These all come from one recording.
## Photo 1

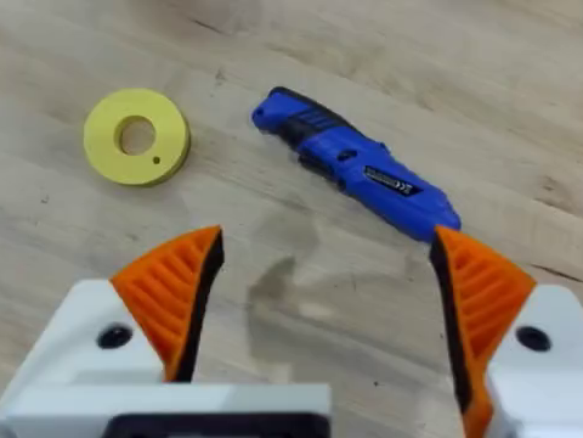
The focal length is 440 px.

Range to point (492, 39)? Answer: 43 cm
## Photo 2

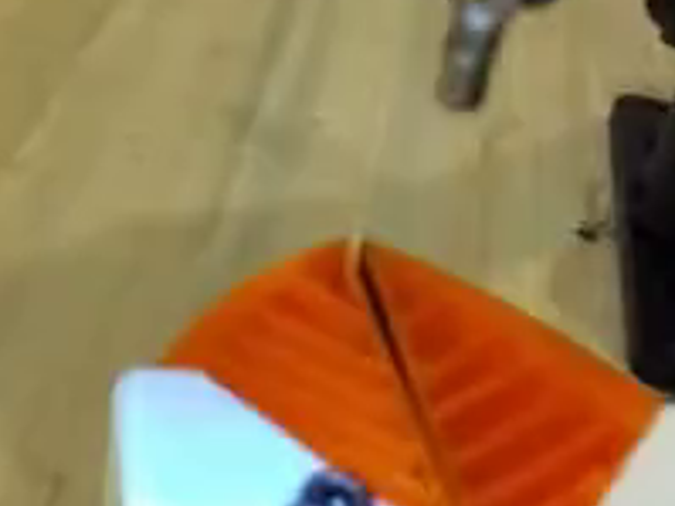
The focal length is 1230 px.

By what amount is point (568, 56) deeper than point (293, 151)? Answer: 12 cm
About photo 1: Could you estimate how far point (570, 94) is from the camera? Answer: 43 cm
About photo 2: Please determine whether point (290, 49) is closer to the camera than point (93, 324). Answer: no
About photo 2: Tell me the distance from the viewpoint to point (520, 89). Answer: 63 cm
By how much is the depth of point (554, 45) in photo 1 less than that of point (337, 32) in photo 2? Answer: 21 cm
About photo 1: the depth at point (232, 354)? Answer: 40 cm
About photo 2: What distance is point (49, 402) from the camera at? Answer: 39 cm
